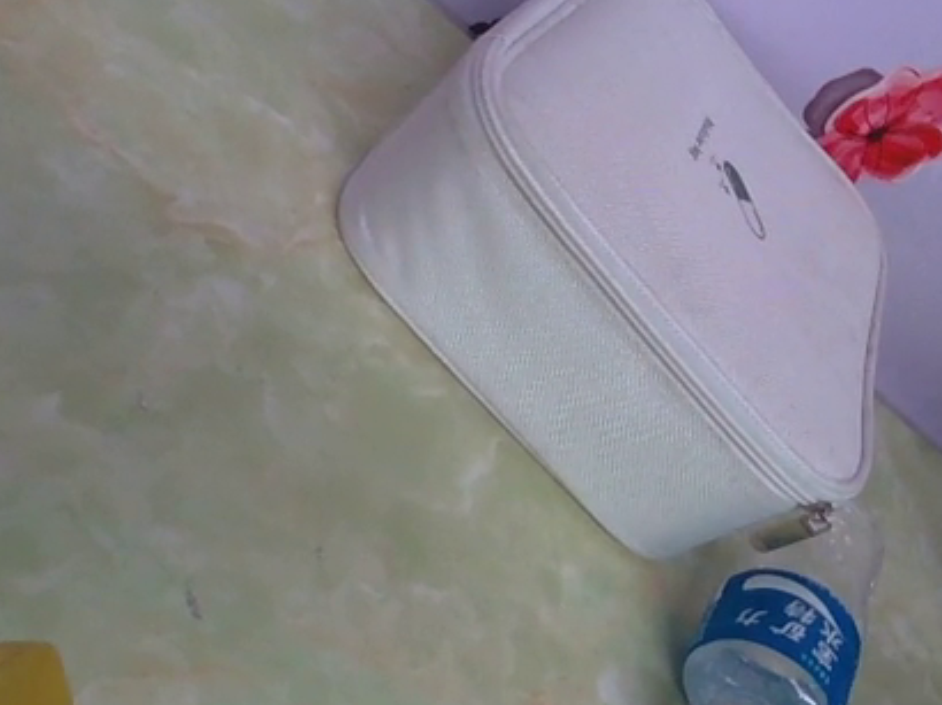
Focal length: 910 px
Q: Give me the width of the white box seen at [605, 226], please. Measure in m. Leave out the unit.
A: 0.212
Q: How much distance lies between the white box seen at [605, 226] and the blue-capped bottle seen at [777, 641], point to point? Measure in m. Leave out the unit.
A: 0.169
Q: From the camera, how far is the white box seen at [605, 226]? Measure in m. Leave out the unit.
A: 0.316
